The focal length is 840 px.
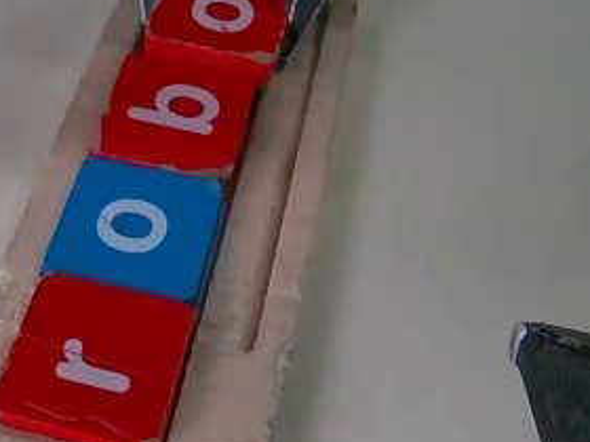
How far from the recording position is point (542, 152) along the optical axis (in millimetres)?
209

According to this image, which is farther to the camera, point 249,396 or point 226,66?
point 226,66

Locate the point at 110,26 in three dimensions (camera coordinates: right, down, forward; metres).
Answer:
(-0.045, -0.048, 0.203)

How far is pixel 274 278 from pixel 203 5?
7.3 cm

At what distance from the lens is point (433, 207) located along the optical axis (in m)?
0.19

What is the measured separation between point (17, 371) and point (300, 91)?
0.10 metres

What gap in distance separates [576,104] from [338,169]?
66mm

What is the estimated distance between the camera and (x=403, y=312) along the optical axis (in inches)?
6.91

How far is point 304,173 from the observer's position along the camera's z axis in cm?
18.8

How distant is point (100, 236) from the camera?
16.2cm

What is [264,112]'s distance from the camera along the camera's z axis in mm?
197

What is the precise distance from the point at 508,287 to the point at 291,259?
47mm

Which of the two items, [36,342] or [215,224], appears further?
[215,224]

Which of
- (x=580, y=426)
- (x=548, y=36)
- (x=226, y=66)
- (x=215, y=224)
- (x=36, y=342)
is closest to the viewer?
(x=580, y=426)

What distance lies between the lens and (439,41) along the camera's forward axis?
0.23 metres

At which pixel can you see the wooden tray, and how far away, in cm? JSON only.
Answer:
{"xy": [287, 287], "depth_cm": 16.9}

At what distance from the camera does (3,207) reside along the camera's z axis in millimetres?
170

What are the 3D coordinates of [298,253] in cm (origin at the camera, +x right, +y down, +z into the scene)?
(0.0, 0.7, 17.5)
